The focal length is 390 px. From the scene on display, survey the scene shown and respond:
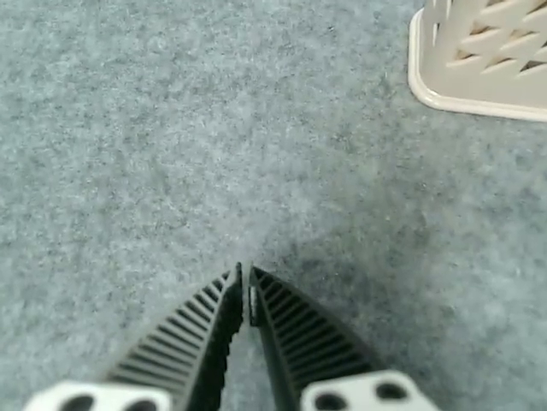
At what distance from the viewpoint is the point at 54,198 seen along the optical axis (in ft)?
0.61

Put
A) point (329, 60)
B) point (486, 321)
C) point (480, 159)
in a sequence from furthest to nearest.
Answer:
point (329, 60), point (480, 159), point (486, 321)

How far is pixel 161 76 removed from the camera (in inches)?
8.44

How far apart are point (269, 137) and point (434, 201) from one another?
8.8cm

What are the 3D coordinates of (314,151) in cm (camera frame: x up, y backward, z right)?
(2.8, -19.8, 2.2)

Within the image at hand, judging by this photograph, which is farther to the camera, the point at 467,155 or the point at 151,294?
the point at 467,155

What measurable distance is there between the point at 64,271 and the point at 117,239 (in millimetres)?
26

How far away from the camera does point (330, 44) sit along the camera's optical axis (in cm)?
22.4

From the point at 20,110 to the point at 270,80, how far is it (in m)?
0.13

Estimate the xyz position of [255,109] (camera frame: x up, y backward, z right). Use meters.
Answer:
(0.052, -0.207, -0.009)

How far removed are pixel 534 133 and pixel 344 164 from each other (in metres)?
0.10

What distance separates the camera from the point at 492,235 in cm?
18.2

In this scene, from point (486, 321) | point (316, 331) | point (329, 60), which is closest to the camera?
point (316, 331)

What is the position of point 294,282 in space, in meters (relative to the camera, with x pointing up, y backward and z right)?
(-0.034, -0.173, 0.010)

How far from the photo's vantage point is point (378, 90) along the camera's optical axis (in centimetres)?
21.2

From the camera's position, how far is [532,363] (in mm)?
162

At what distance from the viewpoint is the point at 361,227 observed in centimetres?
18.3

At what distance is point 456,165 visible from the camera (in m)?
0.20

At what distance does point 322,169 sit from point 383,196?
0.107 feet

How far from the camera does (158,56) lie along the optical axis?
0.22 m

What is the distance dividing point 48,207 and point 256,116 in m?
0.11

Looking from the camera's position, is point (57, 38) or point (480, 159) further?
point (57, 38)

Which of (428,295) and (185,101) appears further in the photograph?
(185,101)
